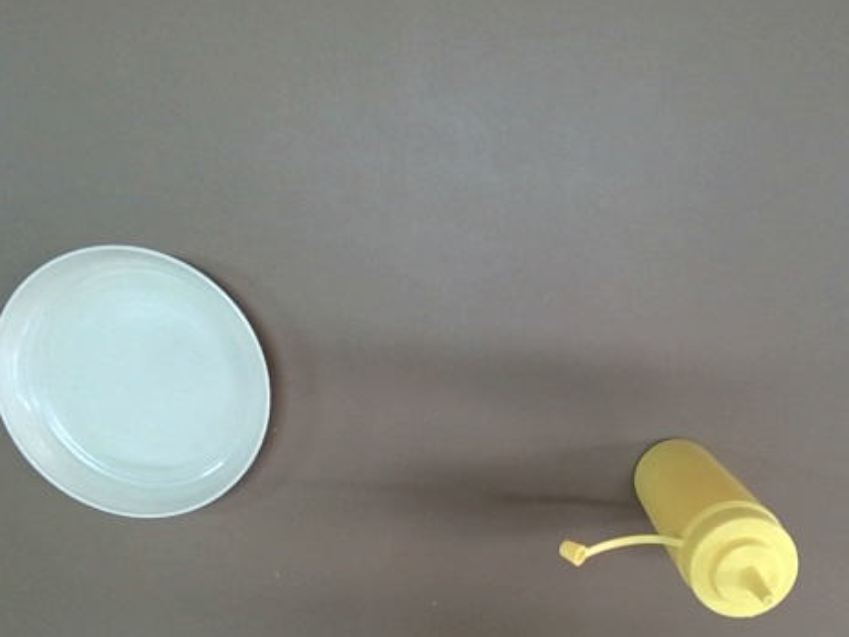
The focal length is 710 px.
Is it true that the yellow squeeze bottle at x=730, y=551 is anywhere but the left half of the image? yes
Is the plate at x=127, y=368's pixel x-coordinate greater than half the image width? no
